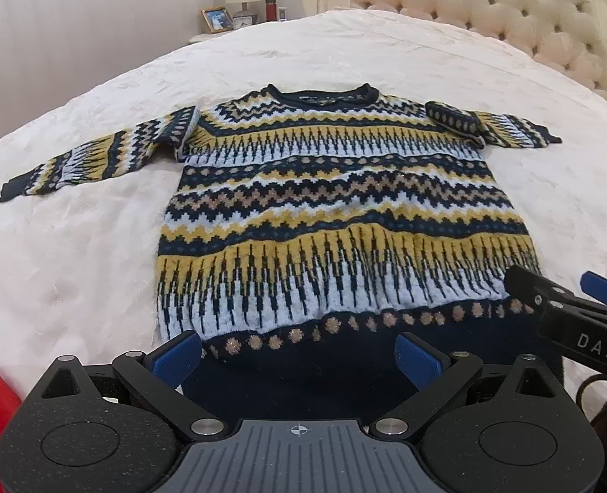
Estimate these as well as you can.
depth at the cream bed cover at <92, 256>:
0.272 m
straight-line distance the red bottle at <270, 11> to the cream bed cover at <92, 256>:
1.648 m
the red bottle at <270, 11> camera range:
1.326 m
